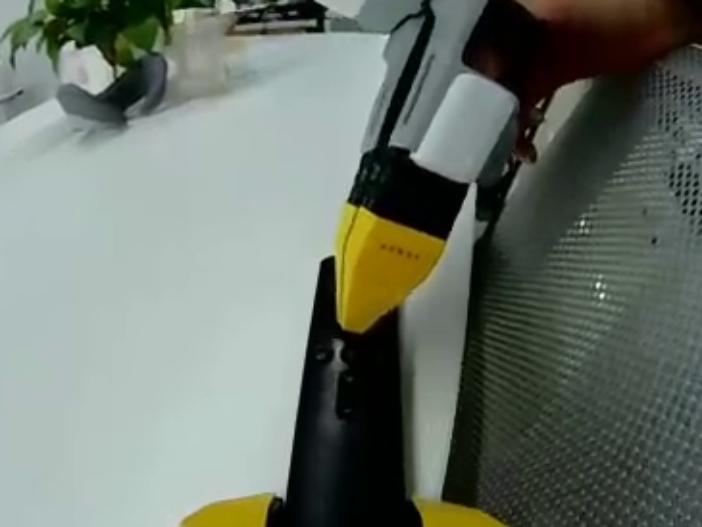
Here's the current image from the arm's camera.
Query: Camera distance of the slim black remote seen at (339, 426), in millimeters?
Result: approximately 125 millimeters
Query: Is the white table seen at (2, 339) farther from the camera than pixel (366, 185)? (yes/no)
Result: yes
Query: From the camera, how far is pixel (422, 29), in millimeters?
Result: approximately 134 millimeters
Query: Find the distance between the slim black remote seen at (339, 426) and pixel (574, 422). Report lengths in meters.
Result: approximately 0.080 meters
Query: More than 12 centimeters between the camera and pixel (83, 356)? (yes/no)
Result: yes
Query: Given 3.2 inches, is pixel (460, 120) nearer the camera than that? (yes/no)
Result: no
